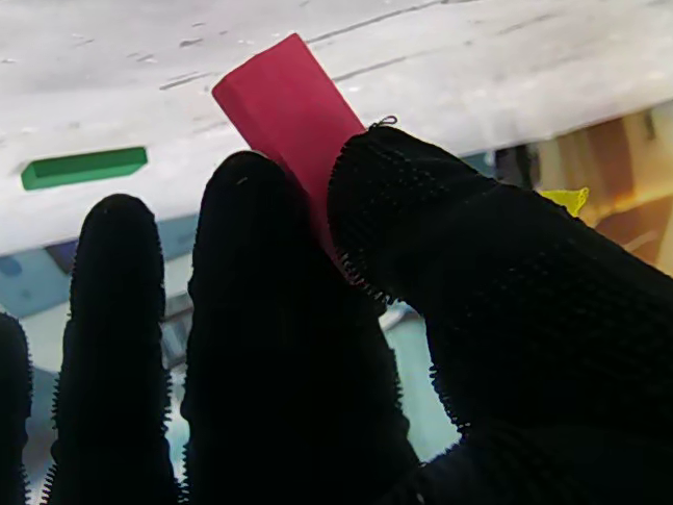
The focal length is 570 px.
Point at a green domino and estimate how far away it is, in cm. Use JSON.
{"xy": [66, 170], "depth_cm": 19.5}
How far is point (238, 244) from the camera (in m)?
0.10
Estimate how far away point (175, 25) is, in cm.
11.4
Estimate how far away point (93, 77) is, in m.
0.13
